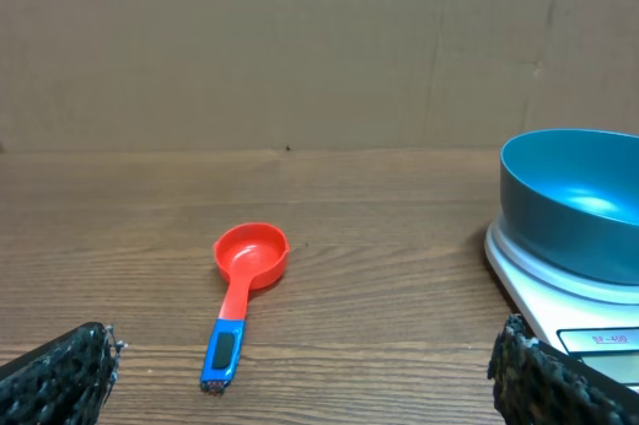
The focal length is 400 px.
Query: In a right-to-left scan of the image, is the white scale at (623, 327) met before or after the midpoint? Return JSON.
Result: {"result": "before"}
Query: Which vertical rule-of-thirds line is the blue handle farther from: left or right? Return JSON.
Result: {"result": "right"}
